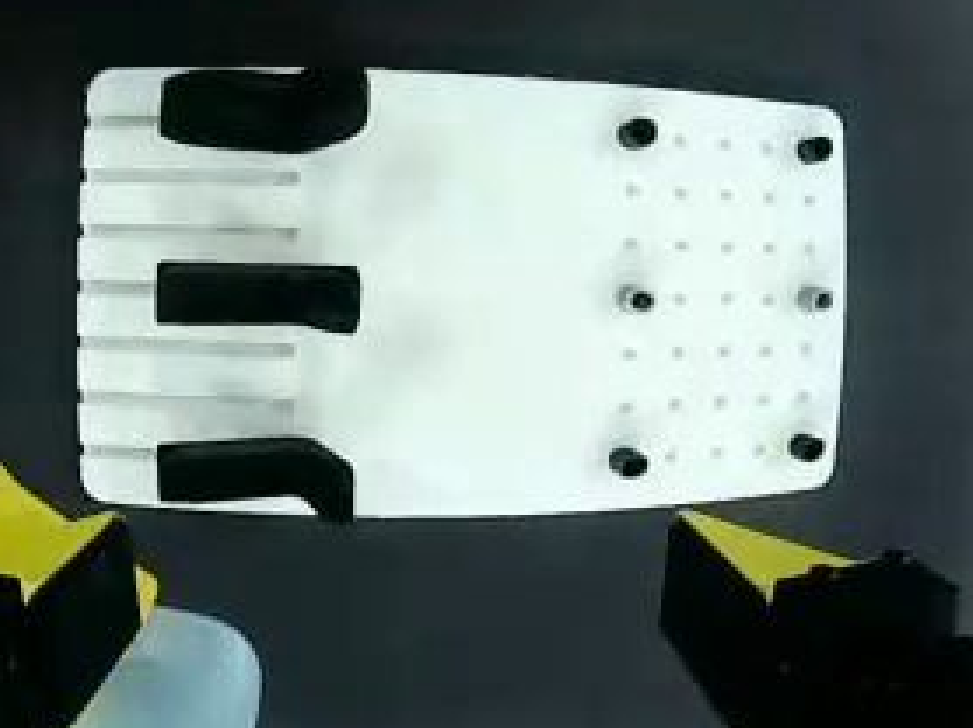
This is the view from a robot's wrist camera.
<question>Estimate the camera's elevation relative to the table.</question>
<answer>26.1 cm</answer>
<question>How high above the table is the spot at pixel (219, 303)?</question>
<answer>2.8 cm</answer>
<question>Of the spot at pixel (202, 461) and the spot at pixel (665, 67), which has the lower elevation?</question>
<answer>the spot at pixel (665, 67)</answer>
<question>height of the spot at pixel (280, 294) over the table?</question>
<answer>2.7 cm</answer>
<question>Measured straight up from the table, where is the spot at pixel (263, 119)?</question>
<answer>3.1 cm</answer>
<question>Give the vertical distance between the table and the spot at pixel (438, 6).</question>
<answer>0.0 cm</answer>
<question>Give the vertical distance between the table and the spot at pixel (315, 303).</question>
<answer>3.2 cm</answer>
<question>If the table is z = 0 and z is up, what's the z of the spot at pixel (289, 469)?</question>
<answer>3.1 cm</answer>
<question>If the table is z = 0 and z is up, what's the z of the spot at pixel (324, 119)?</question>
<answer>4.0 cm</answer>
